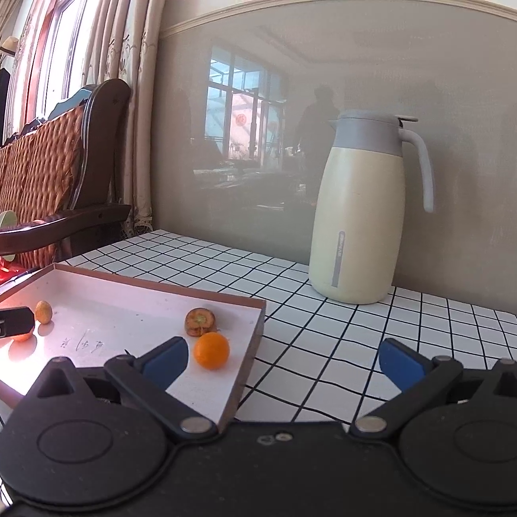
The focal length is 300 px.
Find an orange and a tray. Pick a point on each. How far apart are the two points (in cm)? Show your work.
Orange: pixel (211, 352), depth ≈ 26.0 cm
Tray: pixel (105, 315), depth ≈ 32.3 cm
Gap in the image plane ≈ 16.0 cm
Depth gap = 32.3 - 26.0 = 6.3 cm
Distance = √(gap in the image plane² + depth gap²) = √(16.0² + 6.3²) = 17.2 cm
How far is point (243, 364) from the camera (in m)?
0.229
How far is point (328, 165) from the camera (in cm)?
39.6
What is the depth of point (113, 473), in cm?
3.7
